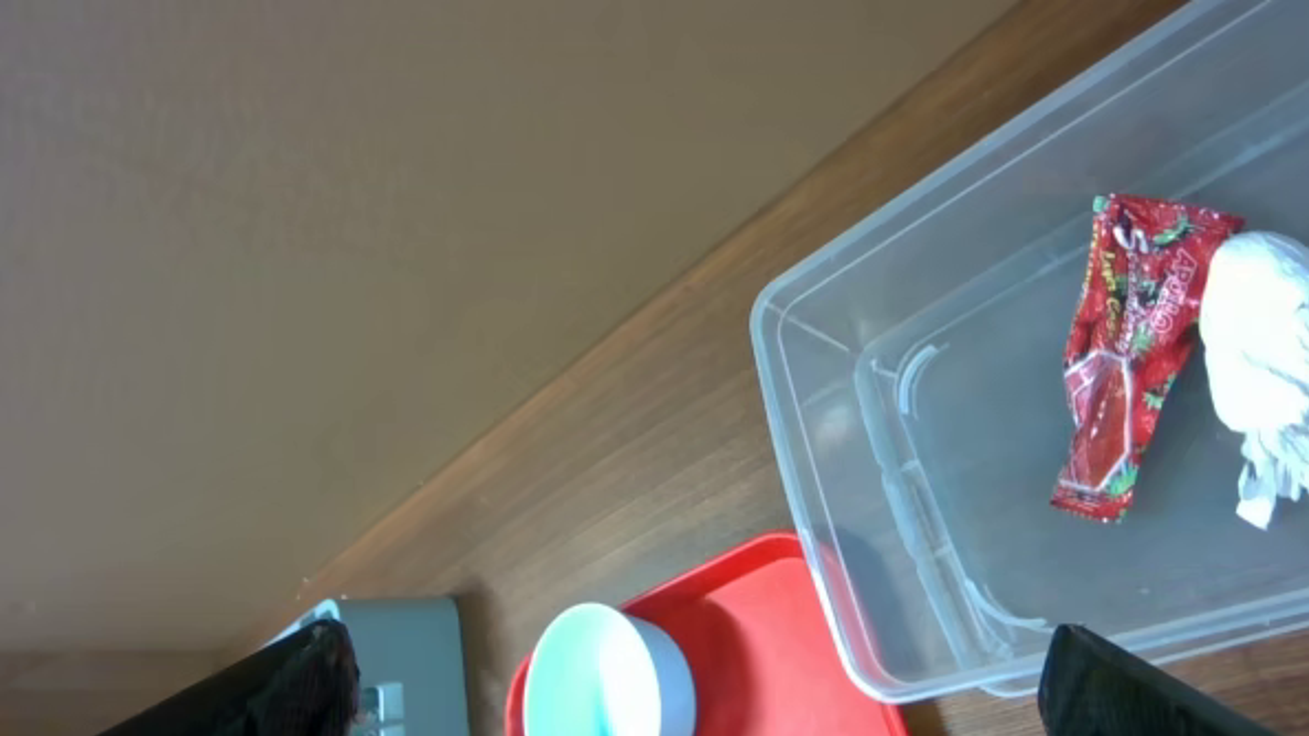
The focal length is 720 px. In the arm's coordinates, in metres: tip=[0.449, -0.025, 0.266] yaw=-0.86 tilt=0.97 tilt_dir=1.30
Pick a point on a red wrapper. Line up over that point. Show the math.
Red wrapper: at (1158, 239)
Going straight down, the gripper lands at: (1114, 645)
Gap right in the image: about 0.047 m
Gap up in the image: about 0.160 m
Image right, in the arm's axes = (cos(yaw), sin(yaw)) = (cos(-0.86), sin(-0.86)) = (0.652, -0.758)
Image up, in the arm's axes = (-sin(yaw), cos(yaw)) = (0.758, 0.652)
Move = gap right * image right + gap up * image up = 0.047 * (0.652, -0.758) + 0.160 * (0.758, 0.652) = (0.152, 0.069) m
Goal = tip + move = (0.449, -0.025) + (0.152, 0.069) = (0.601, 0.044) m
Distance to move = sqrt(0.152^2 + 0.069^2) = 0.167 m
Lined up before the move (within 0.02 m)? 0.167 >= 0.02, so no
